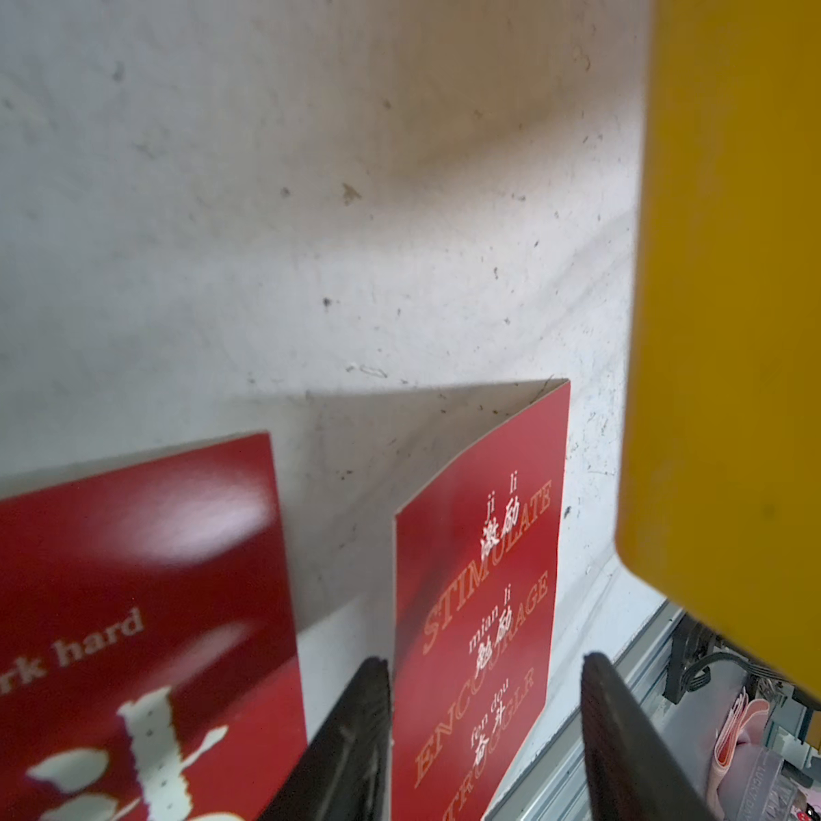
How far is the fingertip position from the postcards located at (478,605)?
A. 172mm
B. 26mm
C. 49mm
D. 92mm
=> C
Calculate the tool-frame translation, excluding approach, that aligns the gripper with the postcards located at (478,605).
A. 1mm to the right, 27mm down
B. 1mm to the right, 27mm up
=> A
